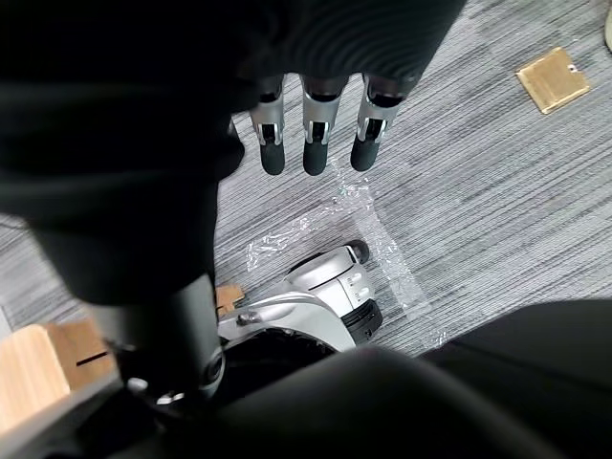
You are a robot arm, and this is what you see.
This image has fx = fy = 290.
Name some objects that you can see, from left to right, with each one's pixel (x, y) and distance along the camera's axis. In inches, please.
clear tape strip: [351, 198]; 26.9 in
brown cardboard piece: [553, 80]; 24.4 in

